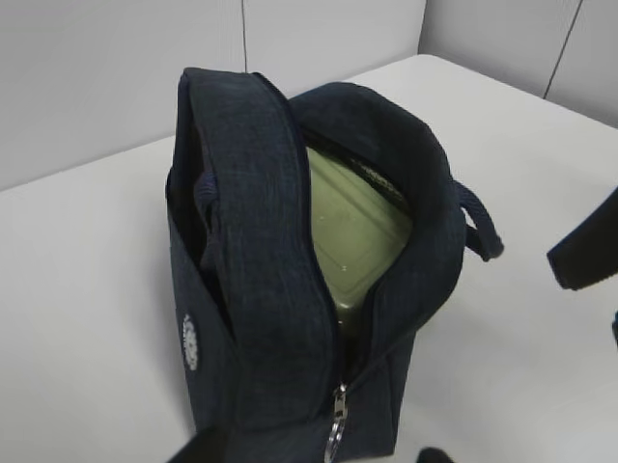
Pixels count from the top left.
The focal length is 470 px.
Query: I want to know how far the point at (437, 418) is from the camera.
Result: 35.0cm
Query: The point at (10, 120) — depth?
Result: 47.6cm
Query: distance from camera to the point at (220, 204)?
Result: 23.0cm
Query: Give me the range from the camera to the point at (105, 18).
Result: 48.4cm
Query: what depth is the point at (504, 139) at
Result: 62.4cm
Query: Of the two, the point at (125, 329) and the point at (376, 209), which one is farther back?
Result: the point at (125, 329)
